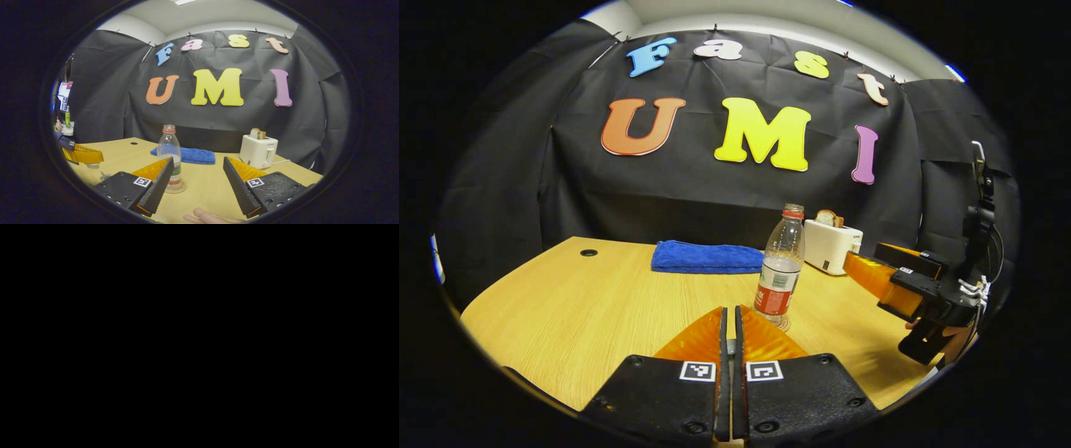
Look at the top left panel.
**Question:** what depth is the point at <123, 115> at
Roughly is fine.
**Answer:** 36 in.

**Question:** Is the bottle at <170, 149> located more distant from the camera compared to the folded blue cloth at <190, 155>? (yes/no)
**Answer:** No.

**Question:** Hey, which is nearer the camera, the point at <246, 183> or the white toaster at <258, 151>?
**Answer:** The point at <246, 183>.

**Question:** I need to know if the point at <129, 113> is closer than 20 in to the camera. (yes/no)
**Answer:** No.

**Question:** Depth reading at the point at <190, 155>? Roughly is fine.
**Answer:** 18 in.

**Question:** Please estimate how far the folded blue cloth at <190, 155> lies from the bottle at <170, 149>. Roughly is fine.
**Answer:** 12 in.

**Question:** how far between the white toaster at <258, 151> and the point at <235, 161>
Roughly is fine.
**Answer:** 12 in.

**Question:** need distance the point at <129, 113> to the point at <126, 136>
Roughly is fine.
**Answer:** 12 in.

